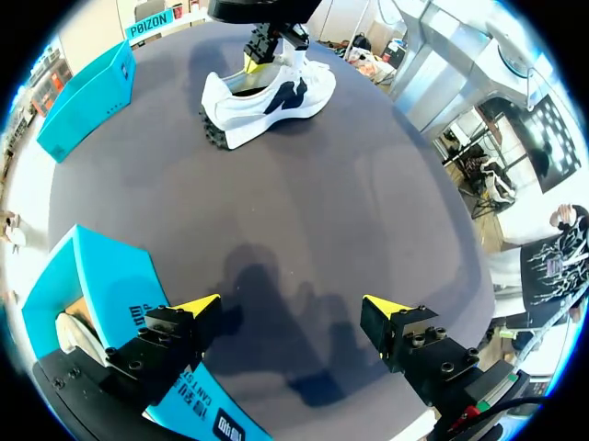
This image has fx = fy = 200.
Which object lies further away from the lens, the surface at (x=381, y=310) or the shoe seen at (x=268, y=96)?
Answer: the shoe seen at (x=268, y=96)
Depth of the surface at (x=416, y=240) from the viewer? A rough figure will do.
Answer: approximately 30cm
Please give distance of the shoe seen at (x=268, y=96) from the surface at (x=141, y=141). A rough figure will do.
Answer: approximately 26cm
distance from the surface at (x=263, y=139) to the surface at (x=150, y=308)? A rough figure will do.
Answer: approximately 30cm
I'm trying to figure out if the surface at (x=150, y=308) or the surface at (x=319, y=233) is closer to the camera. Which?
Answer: the surface at (x=150, y=308)
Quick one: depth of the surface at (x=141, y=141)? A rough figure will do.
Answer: approximately 27cm
